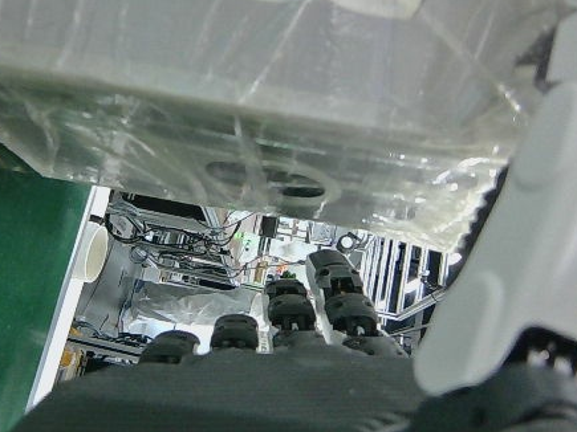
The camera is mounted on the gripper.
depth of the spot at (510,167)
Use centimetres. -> ~10.7 centimetres
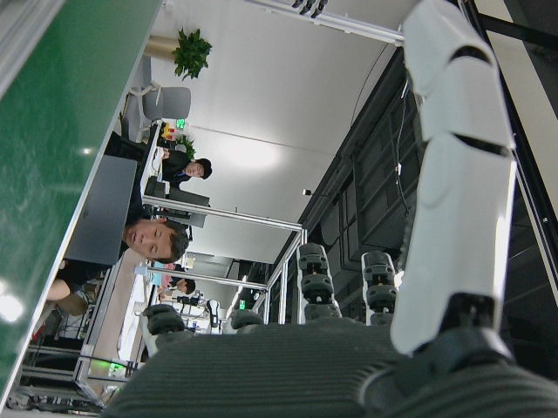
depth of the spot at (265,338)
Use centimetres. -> ~12.7 centimetres
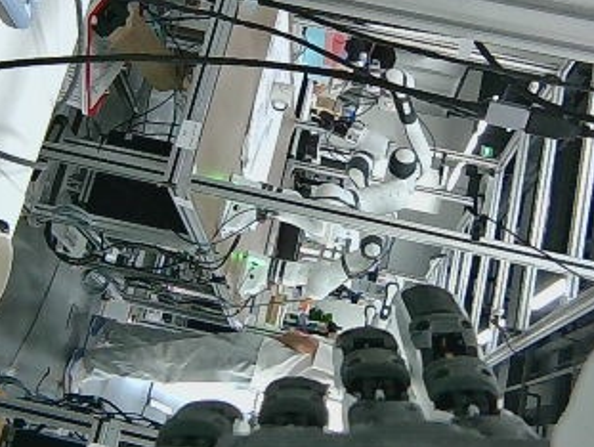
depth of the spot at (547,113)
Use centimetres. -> ~51.9 centimetres
